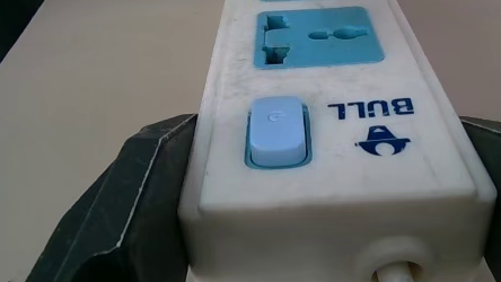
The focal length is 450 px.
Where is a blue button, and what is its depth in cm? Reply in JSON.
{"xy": [275, 133], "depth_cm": 8.1}
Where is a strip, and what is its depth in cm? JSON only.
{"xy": [319, 88], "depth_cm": 9.7}
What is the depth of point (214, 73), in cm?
10.5
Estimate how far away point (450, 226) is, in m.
0.074
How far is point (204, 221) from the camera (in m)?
0.072
